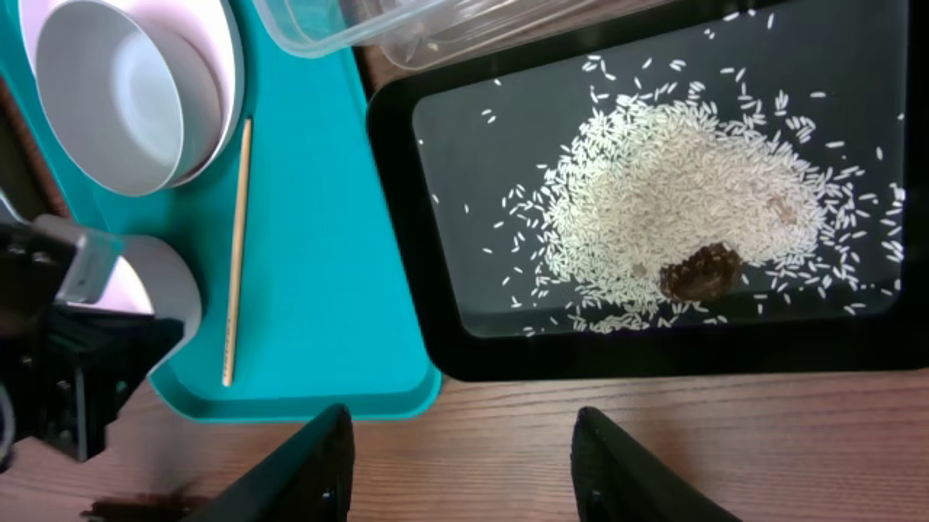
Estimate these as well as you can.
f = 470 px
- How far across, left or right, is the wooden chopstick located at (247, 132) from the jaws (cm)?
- I'd say 15.1 cm left.
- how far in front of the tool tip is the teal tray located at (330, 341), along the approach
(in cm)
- Around 24.0 cm to go.
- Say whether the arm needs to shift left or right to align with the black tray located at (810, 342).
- Easy: right.
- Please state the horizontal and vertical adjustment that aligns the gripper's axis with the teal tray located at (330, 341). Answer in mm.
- In the gripper's frame, pointing the fingers straight at the teal tray located at (330, 341) calls for a shift of 105 mm left and 143 mm down.
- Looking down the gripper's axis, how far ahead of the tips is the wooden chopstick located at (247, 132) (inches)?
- Approximately 10.3 in.
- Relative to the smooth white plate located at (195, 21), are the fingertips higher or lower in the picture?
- The fingertips are lower in the picture.
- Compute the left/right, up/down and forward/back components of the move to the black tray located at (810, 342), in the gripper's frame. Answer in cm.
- It's 19.1 cm right, 7.7 cm down and 14.3 cm forward in the gripper's frame.
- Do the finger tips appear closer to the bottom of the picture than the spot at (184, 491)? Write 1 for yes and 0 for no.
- 0.
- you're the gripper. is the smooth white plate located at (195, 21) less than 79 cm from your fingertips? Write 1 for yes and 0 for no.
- 1
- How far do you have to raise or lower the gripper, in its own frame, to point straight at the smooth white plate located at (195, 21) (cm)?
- Shift 8.6 cm up.
